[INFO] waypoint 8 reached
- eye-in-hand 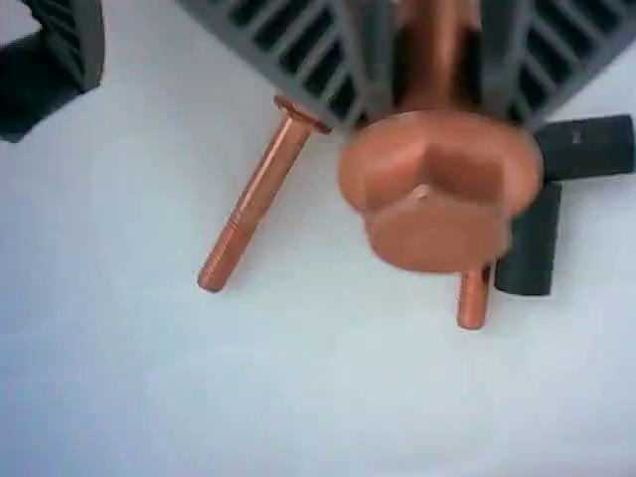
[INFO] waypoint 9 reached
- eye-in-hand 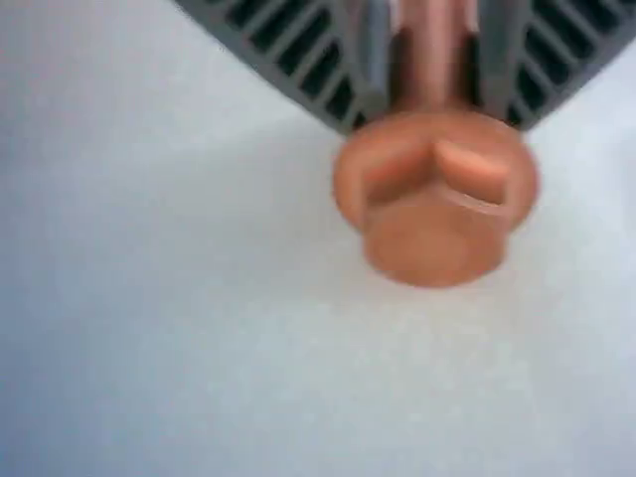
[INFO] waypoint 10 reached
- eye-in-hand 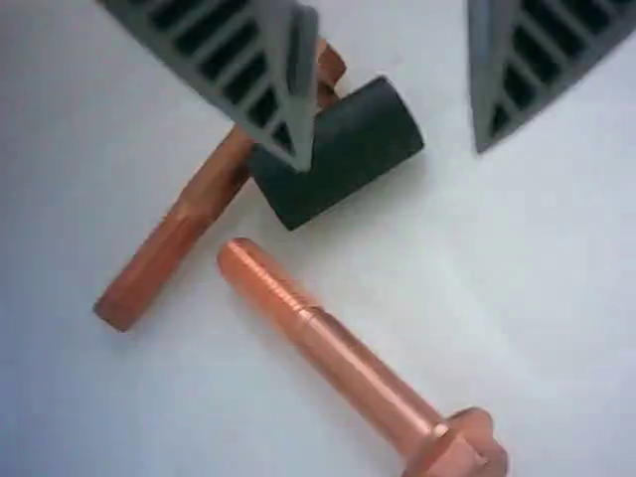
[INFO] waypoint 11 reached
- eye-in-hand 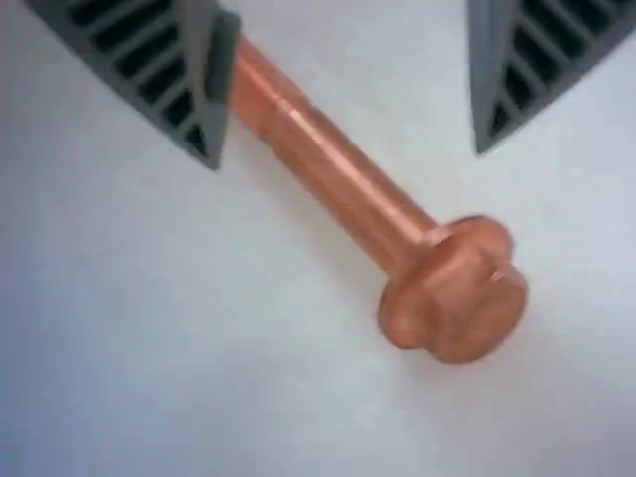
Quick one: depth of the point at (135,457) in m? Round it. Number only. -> 0.20
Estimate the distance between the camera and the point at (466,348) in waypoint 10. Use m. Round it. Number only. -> 0.24
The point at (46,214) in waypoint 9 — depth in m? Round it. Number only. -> 0.14
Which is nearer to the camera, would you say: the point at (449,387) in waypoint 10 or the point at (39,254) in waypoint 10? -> point at (39,254) in waypoint 10
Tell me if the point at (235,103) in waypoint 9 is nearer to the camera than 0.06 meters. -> No
